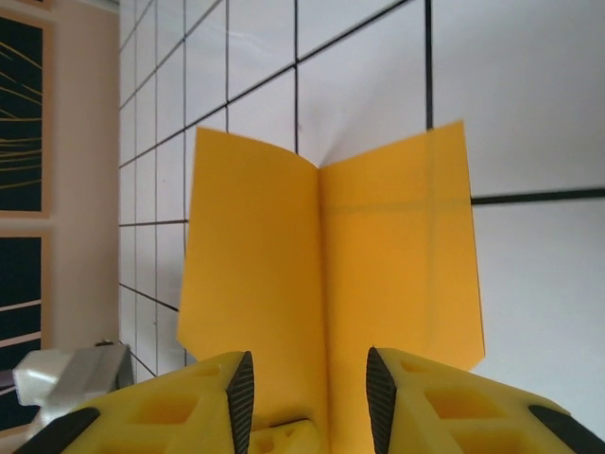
[INFO] estimated depth of the point at [57, 84]: 62.9 cm
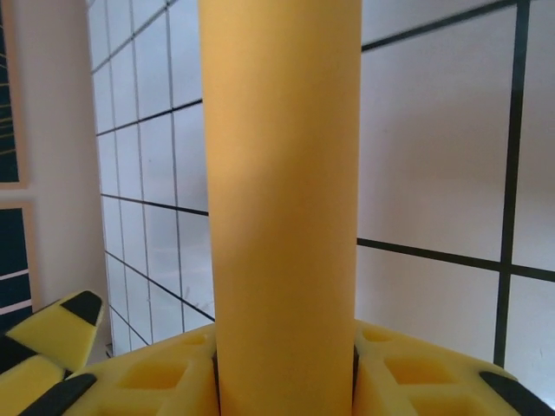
[INFO] estimated depth of the point at [15, 339]: 22.8 cm
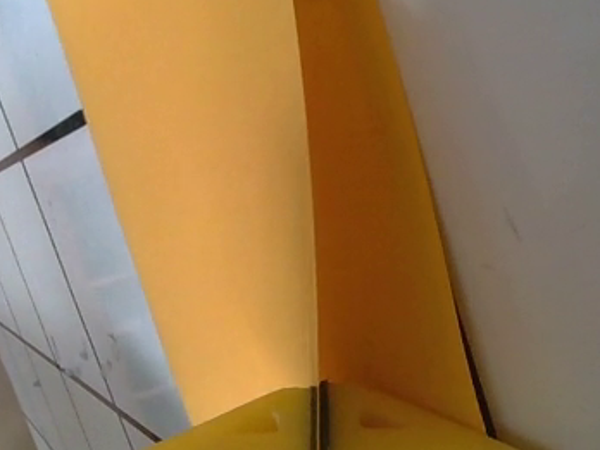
[INFO] estimated depth of the point at [33, 276]: 31.0 cm
